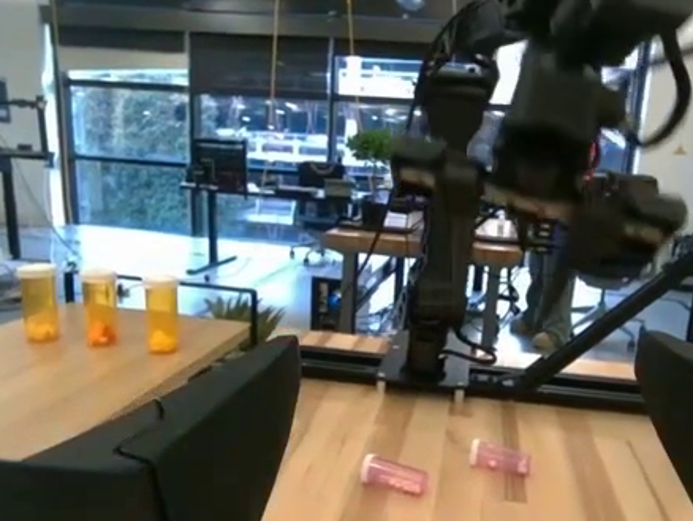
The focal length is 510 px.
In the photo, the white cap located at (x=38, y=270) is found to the left of the gripper.
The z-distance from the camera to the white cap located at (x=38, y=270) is forty-one centimetres.
